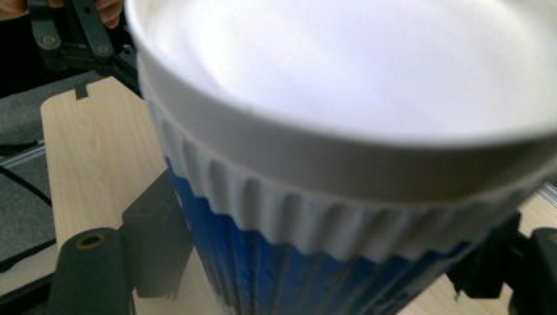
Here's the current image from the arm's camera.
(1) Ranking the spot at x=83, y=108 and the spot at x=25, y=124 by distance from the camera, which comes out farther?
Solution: the spot at x=25, y=124
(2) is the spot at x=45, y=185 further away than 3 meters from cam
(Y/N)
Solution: N
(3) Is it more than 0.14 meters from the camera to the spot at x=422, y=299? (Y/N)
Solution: Y
